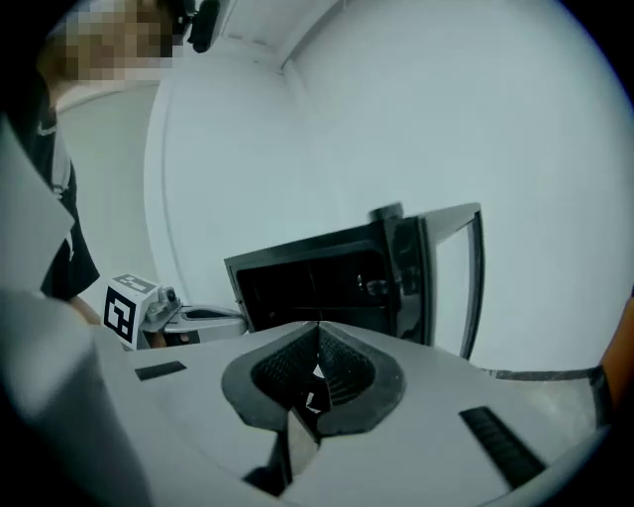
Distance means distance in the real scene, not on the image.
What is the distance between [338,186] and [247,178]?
0.571 meters

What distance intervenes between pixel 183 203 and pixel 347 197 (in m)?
0.916

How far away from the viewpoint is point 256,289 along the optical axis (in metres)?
0.355

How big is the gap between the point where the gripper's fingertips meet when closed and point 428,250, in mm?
127

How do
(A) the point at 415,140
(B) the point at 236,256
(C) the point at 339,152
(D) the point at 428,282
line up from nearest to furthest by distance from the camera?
(D) the point at 428,282, (B) the point at 236,256, (A) the point at 415,140, (C) the point at 339,152

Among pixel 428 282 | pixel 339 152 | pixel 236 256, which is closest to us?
pixel 428 282

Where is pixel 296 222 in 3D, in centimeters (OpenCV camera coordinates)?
(-13.6, -17.9, 92.4)

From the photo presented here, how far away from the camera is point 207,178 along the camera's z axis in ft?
2.028

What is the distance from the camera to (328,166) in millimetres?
950

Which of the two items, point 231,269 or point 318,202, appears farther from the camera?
point 318,202

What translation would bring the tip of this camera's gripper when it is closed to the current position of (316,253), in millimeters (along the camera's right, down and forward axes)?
(4, -49, 128)

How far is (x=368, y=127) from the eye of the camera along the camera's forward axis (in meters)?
0.686

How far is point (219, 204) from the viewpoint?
65.7 cm

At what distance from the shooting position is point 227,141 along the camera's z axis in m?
0.672

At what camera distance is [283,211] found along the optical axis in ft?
2.865

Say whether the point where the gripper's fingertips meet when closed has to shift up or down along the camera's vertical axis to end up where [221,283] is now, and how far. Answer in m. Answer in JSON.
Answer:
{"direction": "down", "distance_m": 0.108}

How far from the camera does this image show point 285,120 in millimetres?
913

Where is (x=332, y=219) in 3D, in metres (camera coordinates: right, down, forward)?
(0.101, -0.225, 1.057)

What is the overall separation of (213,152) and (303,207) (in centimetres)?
63.4

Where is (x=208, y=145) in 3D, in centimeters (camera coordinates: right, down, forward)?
(-60.4, -58.2, 61.0)

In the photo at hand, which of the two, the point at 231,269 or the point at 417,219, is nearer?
the point at 417,219

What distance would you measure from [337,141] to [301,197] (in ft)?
1.469

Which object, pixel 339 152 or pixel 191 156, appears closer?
pixel 191 156

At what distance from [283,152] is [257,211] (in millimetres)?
471

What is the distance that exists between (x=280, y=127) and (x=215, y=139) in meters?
0.480

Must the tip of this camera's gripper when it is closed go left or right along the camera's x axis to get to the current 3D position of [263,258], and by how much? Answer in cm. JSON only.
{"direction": "left", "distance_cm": 10.2}

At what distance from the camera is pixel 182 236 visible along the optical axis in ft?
1.799
